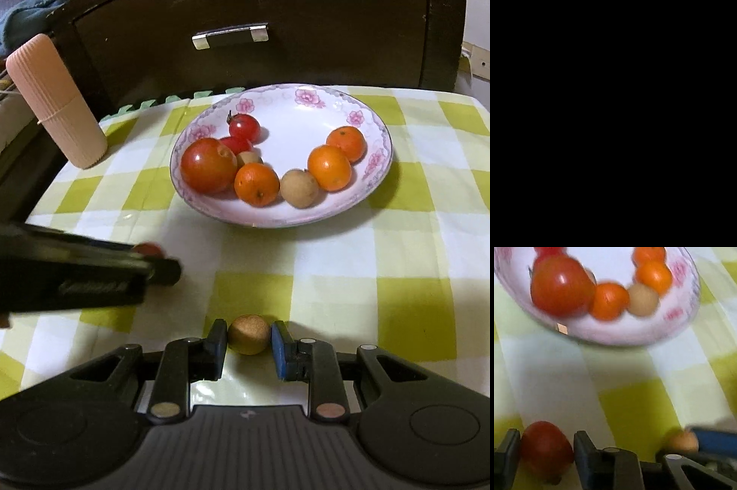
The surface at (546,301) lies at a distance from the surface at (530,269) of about 6.2 cm.
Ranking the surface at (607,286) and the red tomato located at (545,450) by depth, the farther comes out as the surface at (607,286).
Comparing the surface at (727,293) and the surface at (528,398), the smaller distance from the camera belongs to the surface at (528,398).
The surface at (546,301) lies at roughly 17.6 cm from the camera.
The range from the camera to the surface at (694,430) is 19.1 cm.
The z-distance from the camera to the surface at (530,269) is 21.8 cm.
